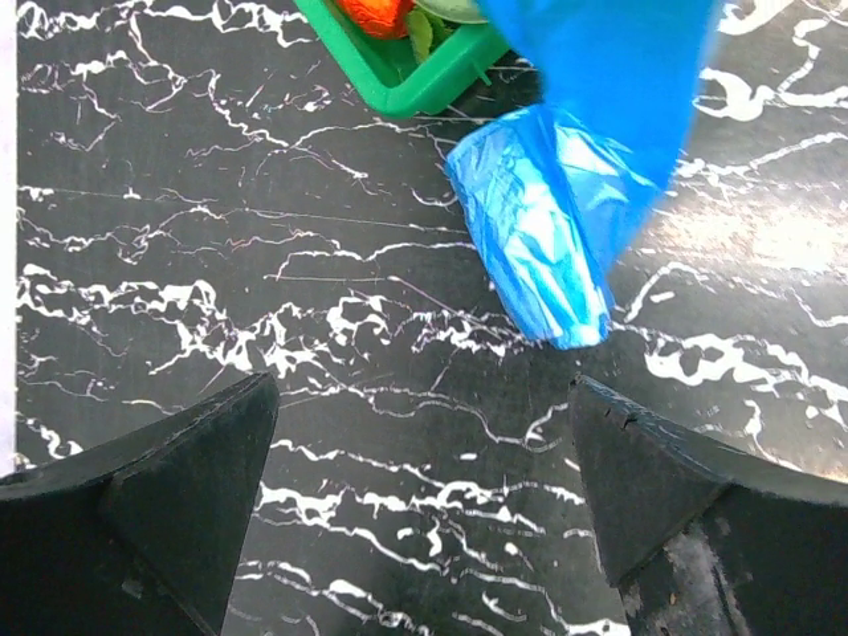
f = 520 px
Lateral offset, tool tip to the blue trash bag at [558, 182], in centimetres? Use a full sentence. Measured sideways from the fingers, the position of the blue trash bag at [558, 182] is 6 centimetres to the right.
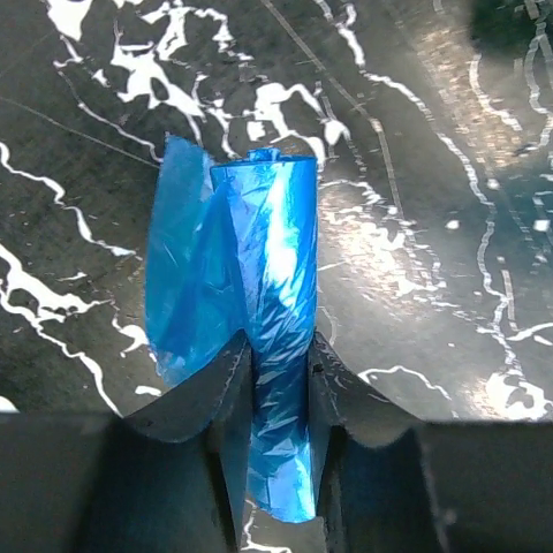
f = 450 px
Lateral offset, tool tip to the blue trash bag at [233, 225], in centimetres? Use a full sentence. Measured sideways from the fingers, the position of the blue trash bag at [233, 225] is 1 centimetre to the left.
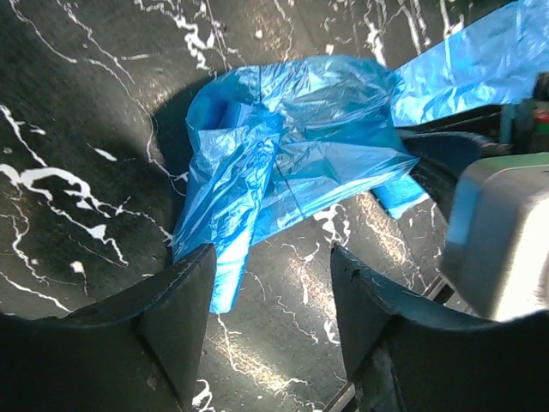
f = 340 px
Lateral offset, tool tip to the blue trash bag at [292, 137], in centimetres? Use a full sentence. Measured sideways from the fingers, the position of the blue trash bag at [292, 137] is 1 centimetre to the right.
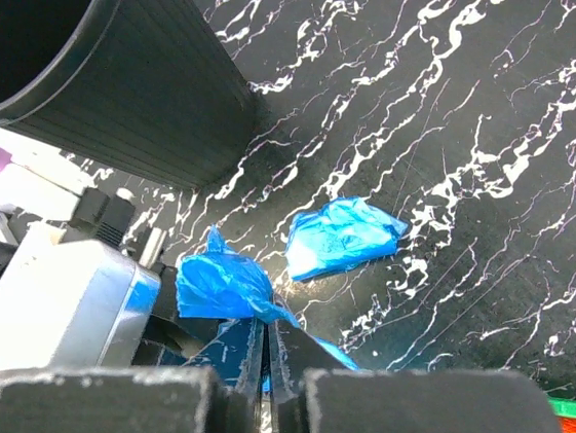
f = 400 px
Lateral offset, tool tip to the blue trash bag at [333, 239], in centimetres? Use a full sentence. Measured sideways from the fingers, the position of the blue trash bag at [333, 239] is 7 centimetres to the right.
